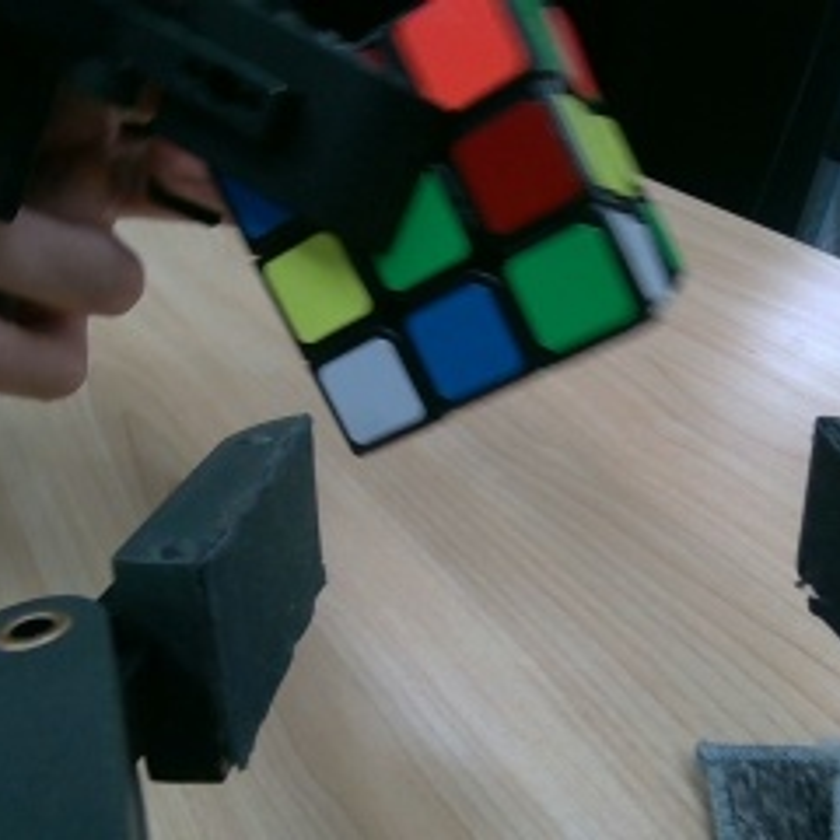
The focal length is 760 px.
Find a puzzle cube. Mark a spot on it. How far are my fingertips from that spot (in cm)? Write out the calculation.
Where the fingertips would meet: pixel (558, 464), depth ≈ 11.2 cm
Puzzle cube: pixel (530, 264), depth ≈ 11.0 cm
Forward = object depth - fingertip depth = 11.0 - 11.2 = -0.2 cm
Right of the fingertips ≈ -0.4 cm
Down from the fingertips ≈ -2.9 cm
Total distance = sqrt(forward^2 + right^2 + down^2) = sqrt((-0.2)^2 + (-0.4)^2 + (-2.9)^2) = 2.9 cm
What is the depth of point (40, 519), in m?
0.239
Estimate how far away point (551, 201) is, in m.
0.107
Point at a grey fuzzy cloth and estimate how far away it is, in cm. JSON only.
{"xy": [792, 792], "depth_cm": 18.1}
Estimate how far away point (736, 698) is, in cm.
21.3
